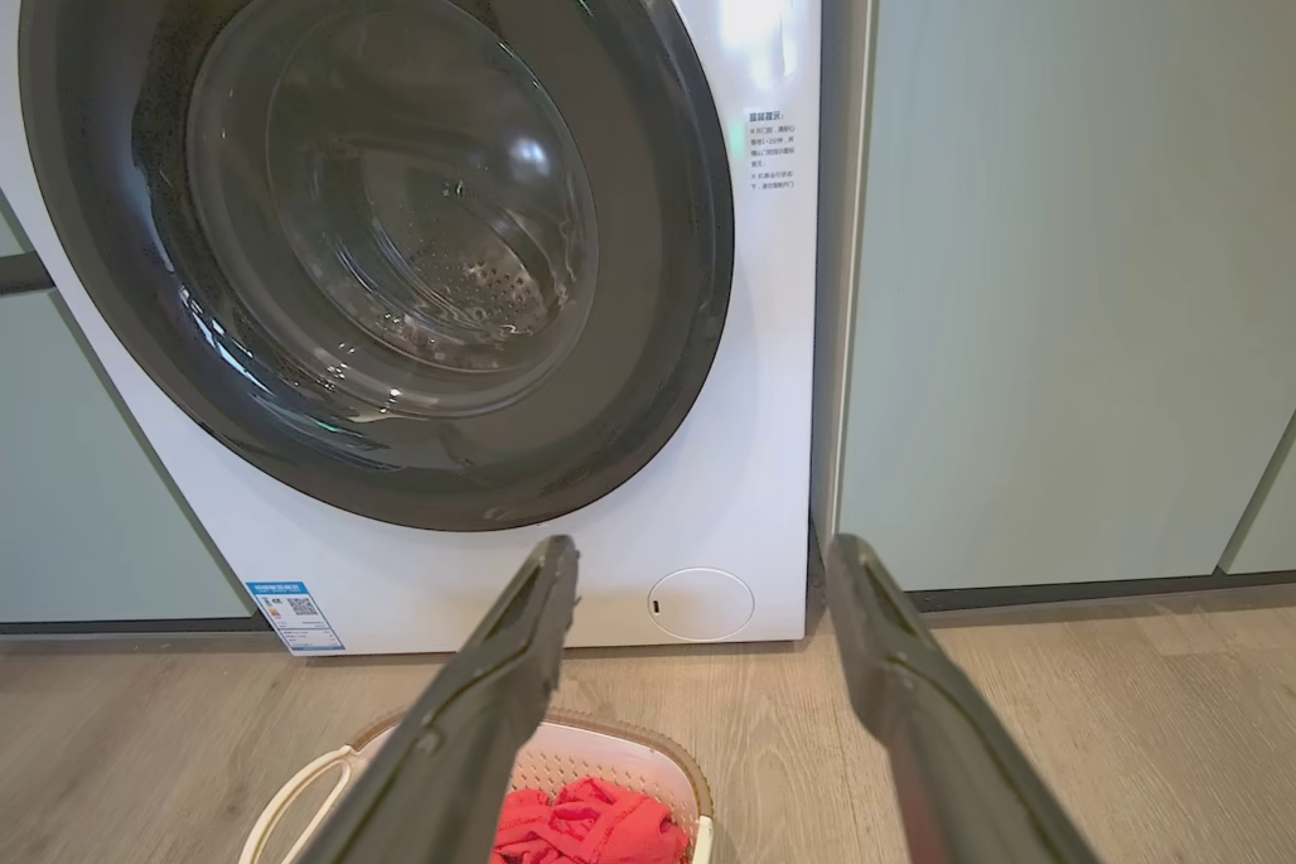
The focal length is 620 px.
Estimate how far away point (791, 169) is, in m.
0.42
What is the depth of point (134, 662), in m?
0.78
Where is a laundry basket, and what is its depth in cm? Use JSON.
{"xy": [583, 746], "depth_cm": 48.4}
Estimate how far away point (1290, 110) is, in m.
0.41
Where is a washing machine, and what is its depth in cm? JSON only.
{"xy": [421, 222], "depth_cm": 46.3}
